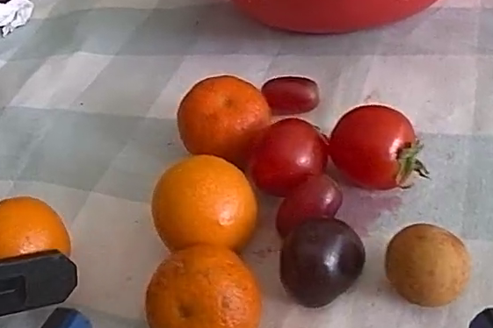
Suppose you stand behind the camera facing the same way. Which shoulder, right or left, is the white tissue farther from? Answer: right
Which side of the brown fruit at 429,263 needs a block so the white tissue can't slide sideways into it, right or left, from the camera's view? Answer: left
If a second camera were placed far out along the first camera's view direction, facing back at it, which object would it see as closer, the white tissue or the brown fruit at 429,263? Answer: the white tissue
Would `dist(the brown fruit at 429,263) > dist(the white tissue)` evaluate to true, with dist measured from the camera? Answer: no
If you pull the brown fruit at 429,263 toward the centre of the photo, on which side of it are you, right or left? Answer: left
